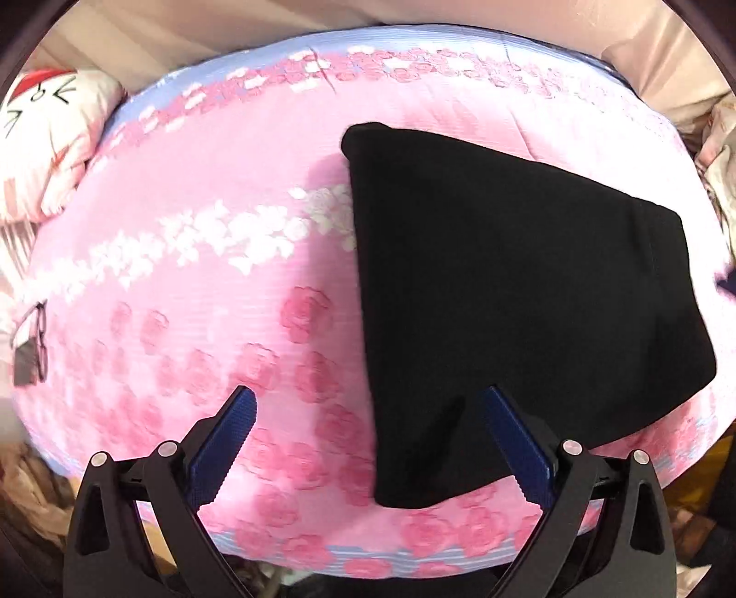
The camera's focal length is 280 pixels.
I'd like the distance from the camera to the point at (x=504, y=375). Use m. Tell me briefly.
0.112 metres from the camera.

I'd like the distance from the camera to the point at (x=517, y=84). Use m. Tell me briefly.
0.248 metres from the camera.

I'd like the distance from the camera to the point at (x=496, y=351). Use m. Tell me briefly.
0.115 metres from the camera.

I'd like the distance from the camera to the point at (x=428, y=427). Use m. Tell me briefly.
0.111 metres from the camera.

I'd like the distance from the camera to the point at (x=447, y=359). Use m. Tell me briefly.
0.116 metres from the camera.

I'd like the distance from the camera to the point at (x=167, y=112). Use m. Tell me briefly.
0.278 metres from the camera.

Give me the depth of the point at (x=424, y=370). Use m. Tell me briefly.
Somewhere near 0.116 metres.

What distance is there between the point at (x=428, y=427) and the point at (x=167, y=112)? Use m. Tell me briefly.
Somewhere around 0.521 metres.

